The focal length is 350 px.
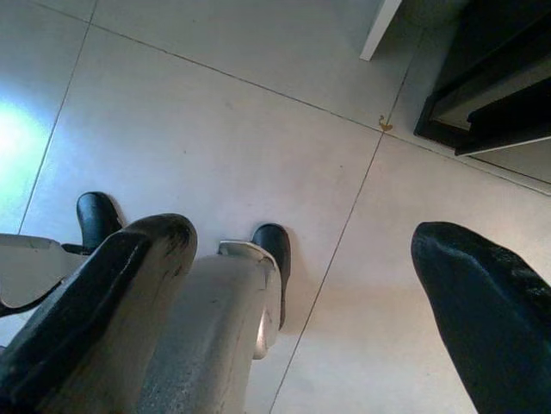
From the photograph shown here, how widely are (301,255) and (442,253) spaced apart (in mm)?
552

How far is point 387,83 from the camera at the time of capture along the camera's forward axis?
0.603 m

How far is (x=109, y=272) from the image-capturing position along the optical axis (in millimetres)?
65

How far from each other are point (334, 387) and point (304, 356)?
0.082 m

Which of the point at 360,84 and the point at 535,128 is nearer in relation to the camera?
the point at 535,128

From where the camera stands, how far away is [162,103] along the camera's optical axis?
2.059 ft

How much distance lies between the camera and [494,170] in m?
0.597

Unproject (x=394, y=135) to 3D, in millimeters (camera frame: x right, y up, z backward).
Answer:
(208, 117, -604)

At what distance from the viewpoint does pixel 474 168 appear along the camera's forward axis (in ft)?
1.969

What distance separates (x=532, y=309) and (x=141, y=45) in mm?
696

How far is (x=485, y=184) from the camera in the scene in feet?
1.975

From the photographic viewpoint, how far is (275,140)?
62.1cm

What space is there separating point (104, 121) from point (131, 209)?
167 mm

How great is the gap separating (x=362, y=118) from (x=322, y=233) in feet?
0.699

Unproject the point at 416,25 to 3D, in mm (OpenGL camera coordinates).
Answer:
(239, 300, -586)

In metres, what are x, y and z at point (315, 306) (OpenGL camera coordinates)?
(0.073, -0.187, -0.635)

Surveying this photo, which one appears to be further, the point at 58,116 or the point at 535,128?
the point at 58,116

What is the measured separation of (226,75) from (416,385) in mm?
658

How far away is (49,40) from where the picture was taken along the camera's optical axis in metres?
0.628

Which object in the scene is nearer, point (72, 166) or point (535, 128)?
point (535, 128)

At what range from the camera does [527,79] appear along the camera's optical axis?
343 mm
